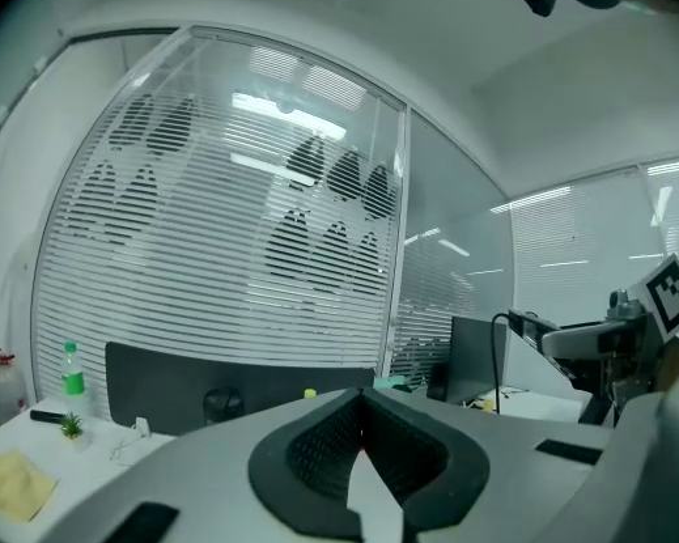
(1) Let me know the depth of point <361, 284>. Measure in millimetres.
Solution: Around 755 millimetres.
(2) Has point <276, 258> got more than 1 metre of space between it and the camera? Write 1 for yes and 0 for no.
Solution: 0
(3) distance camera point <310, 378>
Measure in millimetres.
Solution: That's 553 millimetres.
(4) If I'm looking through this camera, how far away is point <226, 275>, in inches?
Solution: 22.3 inches.
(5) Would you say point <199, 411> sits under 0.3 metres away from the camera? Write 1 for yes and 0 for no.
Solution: 0
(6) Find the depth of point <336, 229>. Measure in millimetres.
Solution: I'd estimate 747 millimetres.
